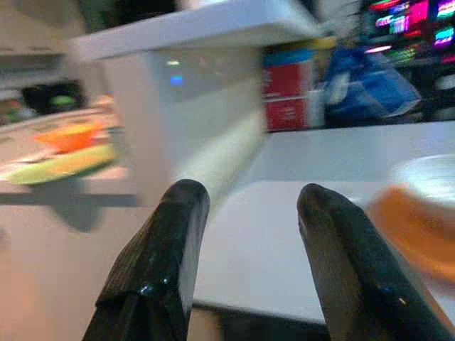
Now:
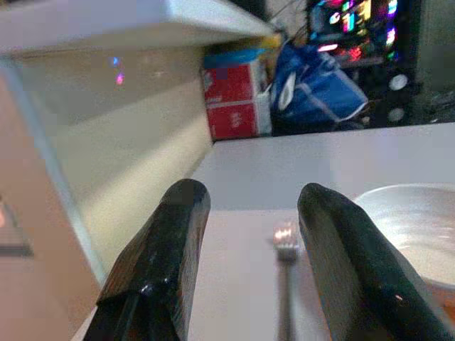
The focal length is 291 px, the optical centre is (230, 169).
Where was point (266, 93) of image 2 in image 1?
[318, 90]
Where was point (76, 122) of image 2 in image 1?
[180, 100]
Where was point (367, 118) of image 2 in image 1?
[421, 113]
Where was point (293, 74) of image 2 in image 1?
[347, 73]
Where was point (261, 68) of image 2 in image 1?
[314, 67]
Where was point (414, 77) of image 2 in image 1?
out of view
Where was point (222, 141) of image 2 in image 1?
[277, 132]
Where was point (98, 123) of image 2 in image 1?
[192, 102]
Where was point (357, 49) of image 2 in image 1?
[411, 50]
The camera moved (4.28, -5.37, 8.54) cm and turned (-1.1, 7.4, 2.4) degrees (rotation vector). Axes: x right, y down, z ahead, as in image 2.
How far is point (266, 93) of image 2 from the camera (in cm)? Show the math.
Same point in image 1: (318, 90)
Lens distortion: small
With the camera's turn undone = (318, 90) rotated by (1.1, -7.4, -2.4) degrees = (275, 84)
Shift in x = 275 − 266 = 9 px, too small to triangulate
Depth ≈ 82.3 cm
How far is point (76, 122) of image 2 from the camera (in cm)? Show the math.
Same point in image 1: (180, 100)
Lens distortion: small
With the camera's turn undone = (180, 100) rotated by (1.1, -7.4, -2.4) degrees = (137, 95)
Shift in x = 137 − 76 = 61 px
Pixels from centre = 137 − 230 = -93 px
Depth = (focal length × move right − pixels from centre × move ahead) / shift = (291 × 4.28 − (-93) × 8.54) / 61 = (1245.48 − (-794.22)) / 61 = 2039.7 / 61 = 33.4 cm
